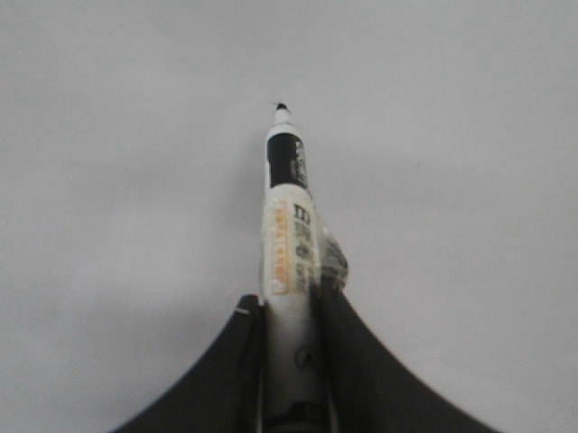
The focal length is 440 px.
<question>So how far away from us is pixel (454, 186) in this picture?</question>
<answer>22.7 centimeters</answer>
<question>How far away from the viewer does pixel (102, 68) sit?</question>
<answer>21.1 centimeters</answer>
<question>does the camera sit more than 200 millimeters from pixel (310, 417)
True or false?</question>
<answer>false</answer>
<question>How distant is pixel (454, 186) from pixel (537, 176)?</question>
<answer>4.0 centimeters</answer>
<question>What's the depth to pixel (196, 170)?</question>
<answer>22.9 centimeters</answer>
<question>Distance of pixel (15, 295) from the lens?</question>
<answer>26.3 centimeters</answer>
